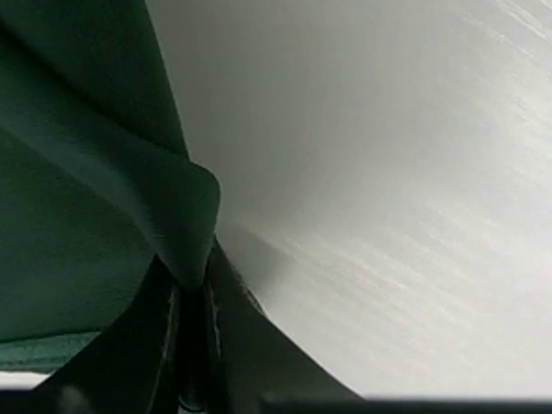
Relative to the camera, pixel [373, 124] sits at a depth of 13.5 cm.
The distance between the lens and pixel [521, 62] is 12.2 cm.
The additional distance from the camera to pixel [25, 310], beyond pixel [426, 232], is 2.3 cm.
